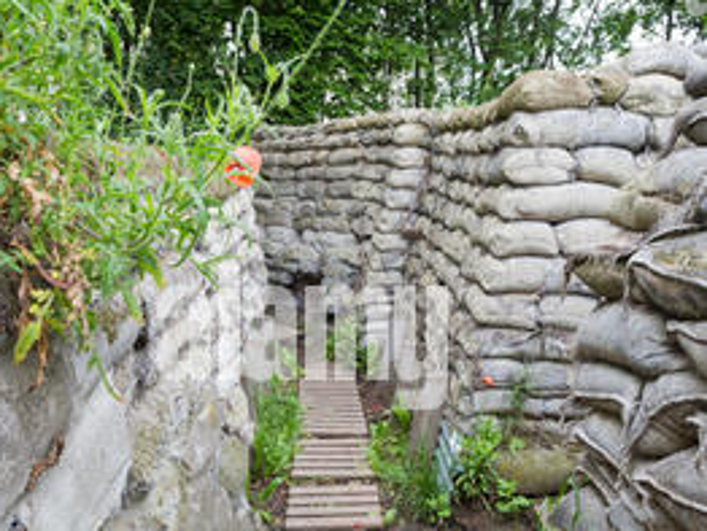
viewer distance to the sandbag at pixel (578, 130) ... 8.8 ft
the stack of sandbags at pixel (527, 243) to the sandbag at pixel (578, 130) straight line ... 1.3 ft
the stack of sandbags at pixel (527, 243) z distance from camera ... 9.0 ft
